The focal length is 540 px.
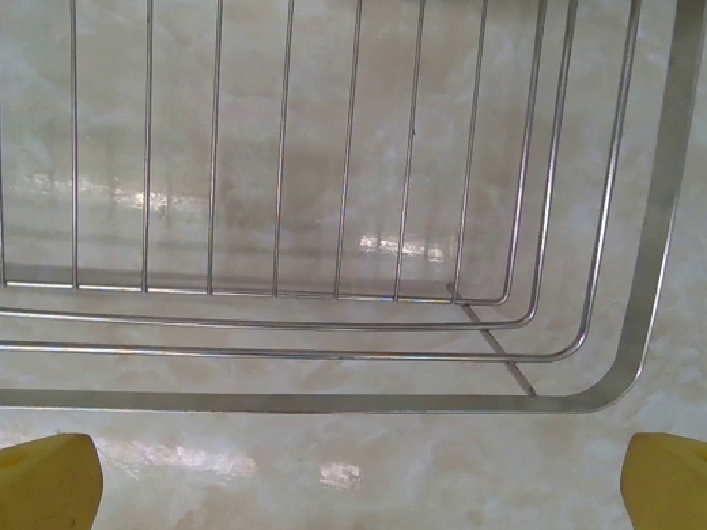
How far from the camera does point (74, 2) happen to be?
0.796 feet

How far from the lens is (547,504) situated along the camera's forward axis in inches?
13.06

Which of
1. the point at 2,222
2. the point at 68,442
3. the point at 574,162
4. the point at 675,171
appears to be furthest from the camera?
the point at 574,162

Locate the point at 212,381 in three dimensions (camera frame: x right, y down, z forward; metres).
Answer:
(-0.075, 0.062, 0.285)

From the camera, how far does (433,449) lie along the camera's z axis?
0.313 m

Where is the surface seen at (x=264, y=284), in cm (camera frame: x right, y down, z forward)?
(-4.6, 1.0, 28.0)

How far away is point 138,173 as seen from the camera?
0.857 feet

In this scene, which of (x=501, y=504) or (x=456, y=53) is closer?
(x=456, y=53)

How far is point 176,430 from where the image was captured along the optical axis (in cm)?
28.7

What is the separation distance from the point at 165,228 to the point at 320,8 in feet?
0.436

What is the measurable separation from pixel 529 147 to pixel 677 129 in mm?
108

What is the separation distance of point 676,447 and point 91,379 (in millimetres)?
269

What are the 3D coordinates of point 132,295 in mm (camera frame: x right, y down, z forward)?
(-112, 15, 272)

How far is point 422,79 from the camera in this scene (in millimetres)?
273

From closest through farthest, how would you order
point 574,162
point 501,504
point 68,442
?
point 68,442 < point 574,162 < point 501,504

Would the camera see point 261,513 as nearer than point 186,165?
No

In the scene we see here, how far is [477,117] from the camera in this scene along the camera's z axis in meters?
0.281

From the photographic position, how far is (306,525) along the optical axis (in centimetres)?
30.9

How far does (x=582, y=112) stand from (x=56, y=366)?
1.010 feet

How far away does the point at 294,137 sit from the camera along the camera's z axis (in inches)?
10.60

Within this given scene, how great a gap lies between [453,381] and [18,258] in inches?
9.28

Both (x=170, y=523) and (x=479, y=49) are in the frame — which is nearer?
(x=479, y=49)

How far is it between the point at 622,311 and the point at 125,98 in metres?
0.295
